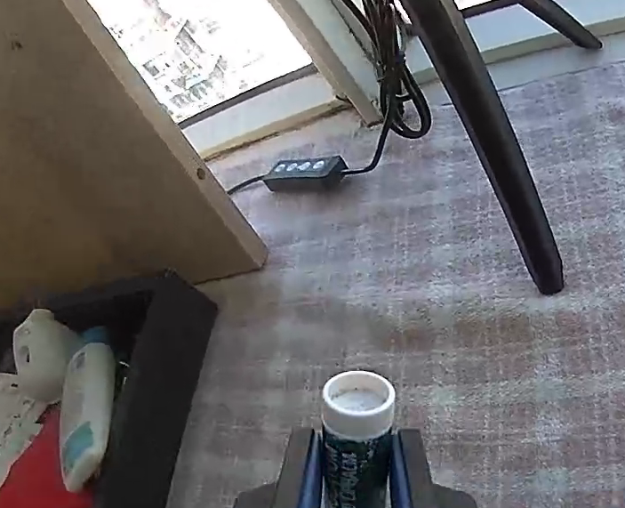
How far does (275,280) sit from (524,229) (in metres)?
0.167

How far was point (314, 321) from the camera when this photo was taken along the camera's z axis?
307mm

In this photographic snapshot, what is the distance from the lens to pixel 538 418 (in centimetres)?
20.6

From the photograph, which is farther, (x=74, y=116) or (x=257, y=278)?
(x=257, y=278)

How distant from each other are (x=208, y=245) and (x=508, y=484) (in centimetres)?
23.7

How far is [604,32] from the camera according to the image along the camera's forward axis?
0.301 metres

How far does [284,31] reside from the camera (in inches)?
15.59

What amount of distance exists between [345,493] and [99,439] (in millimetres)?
203

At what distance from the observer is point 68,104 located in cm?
30.0

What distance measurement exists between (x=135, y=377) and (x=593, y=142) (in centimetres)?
28.8

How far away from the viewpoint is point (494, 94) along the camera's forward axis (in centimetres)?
21.4

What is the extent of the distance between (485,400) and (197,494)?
0.169 m

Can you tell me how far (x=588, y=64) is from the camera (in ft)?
0.980

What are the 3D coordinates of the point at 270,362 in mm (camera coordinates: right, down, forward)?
(-24, 62, 309)

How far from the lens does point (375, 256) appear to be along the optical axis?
1.019 ft

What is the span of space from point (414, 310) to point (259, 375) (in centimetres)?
9.9

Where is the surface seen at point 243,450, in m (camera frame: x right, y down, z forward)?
(-0.039, 0.106, 0.284)

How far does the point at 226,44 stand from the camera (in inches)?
16.45

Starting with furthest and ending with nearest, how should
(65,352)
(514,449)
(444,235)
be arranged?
(65,352) → (444,235) → (514,449)

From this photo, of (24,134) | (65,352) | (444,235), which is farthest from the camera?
(65,352)

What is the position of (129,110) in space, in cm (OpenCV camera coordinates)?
(-10.5, -8.3, 29.4)

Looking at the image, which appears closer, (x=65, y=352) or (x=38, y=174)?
(x=38, y=174)

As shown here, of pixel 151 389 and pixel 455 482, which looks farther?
pixel 151 389
